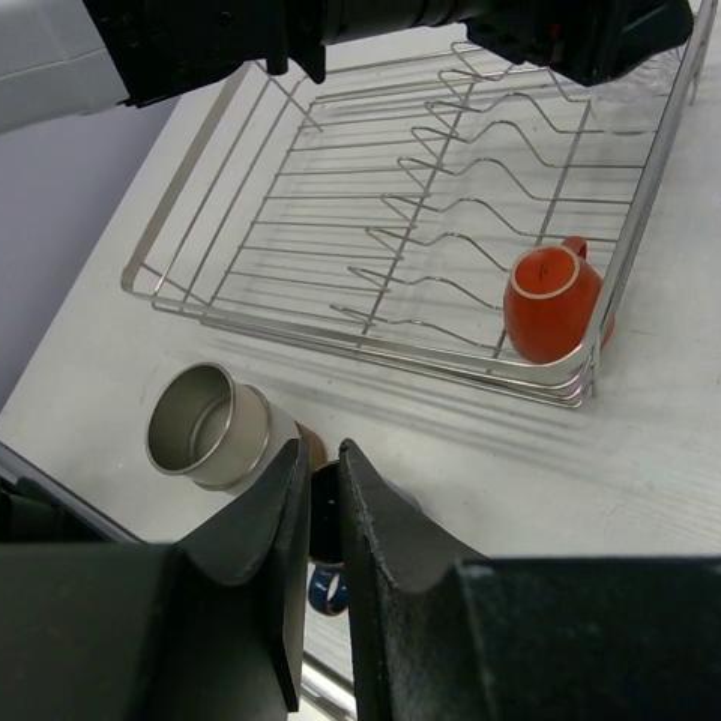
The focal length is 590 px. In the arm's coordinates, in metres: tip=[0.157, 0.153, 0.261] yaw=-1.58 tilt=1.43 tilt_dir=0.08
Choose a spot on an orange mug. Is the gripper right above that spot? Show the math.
Orange mug: at (550, 296)
Spot straight below the gripper: (560, 588)
Offset right in the picture ≈ 0.041 m
Offset up in the picture ≈ 0.136 m
Picture right, in the arm's axes = (cos(yaw), sin(yaw)) = (cos(-1.58), sin(-1.58)) = (-0.009, -1.000)
Picture up, in the arm's axes = (-sin(yaw), cos(yaw)) = (1.000, -0.009)
Move = offset right × picture right + offset up × picture up = 0.041 × (-0.009, -1.000) + 0.136 × (1.000, -0.009) = (0.136, -0.042) m
Target = tip + move = (0.157, 0.153) + (0.136, -0.042) = (0.293, 0.111) m
Distance to move = √(0.136² + (-0.042)²) = 0.142 m
Lined up (within 0.02 m)? 0.142 ≥ 0.02, so no
